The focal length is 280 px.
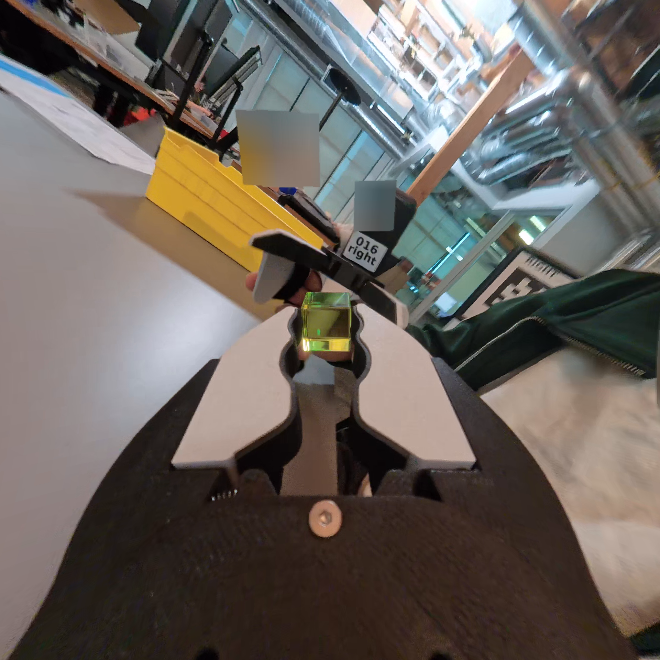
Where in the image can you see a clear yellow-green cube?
[326, 328]

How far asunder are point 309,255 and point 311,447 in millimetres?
160

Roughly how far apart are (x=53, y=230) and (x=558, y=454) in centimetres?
47.3

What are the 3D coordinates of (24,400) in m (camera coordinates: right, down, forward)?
(-0.145, 0.033, 0.132)

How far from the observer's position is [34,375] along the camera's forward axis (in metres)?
0.14

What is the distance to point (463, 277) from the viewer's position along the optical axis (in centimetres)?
434.9

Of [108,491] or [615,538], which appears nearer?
[108,491]

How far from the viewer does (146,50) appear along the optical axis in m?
4.71

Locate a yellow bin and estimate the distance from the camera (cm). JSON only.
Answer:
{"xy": [214, 203], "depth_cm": 41.9}

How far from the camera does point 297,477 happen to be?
0.20 m

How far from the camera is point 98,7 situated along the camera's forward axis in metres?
1.69

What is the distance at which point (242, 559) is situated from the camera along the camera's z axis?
0.04 meters

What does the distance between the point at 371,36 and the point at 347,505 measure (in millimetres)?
5177

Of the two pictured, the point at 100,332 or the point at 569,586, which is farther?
the point at 100,332

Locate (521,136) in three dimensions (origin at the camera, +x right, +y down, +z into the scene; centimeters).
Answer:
(171.7, -172.9, 248.1)

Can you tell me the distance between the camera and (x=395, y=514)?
0.166 feet

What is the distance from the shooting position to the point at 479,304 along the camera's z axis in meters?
0.92

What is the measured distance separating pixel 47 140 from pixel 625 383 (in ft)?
2.27

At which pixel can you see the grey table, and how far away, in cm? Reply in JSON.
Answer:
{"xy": [89, 303], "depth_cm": 20.0}

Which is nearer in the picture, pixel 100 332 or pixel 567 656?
pixel 567 656
